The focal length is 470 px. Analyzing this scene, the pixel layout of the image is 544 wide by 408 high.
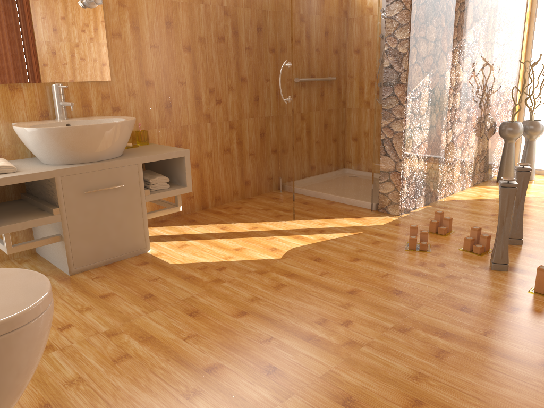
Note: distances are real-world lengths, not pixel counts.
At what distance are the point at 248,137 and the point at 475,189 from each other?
2004 millimetres

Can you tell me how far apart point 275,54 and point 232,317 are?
101 inches

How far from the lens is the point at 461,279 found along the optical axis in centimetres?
233

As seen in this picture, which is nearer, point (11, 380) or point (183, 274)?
point (11, 380)

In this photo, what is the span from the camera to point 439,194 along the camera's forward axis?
12.1 feet

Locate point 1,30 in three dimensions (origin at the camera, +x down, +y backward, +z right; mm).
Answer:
(-923, -2498, -1435)

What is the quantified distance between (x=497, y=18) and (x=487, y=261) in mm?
2344

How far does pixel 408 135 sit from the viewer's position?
3192 millimetres

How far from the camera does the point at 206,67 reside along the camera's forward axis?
11.3 ft

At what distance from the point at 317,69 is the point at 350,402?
336 centimetres

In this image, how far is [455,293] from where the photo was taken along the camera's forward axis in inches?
86.3

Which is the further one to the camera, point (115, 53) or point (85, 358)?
point (115, 53)

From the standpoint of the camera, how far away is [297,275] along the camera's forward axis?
2.42m

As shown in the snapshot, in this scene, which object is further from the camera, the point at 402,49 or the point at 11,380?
the point at 402,49

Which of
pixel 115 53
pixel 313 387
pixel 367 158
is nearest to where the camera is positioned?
pixel 313 387

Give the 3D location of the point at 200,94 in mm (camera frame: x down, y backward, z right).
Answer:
(-803, -3449, -527)

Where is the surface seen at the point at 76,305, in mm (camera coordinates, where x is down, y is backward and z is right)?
(466, -2168, -899)

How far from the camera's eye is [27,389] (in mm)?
1589

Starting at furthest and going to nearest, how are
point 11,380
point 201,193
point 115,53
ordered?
point 201,193
point 115,53
point 11,380

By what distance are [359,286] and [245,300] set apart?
1.84 feet

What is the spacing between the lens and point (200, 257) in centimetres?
270

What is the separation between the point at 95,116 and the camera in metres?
2.88

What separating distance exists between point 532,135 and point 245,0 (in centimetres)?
277
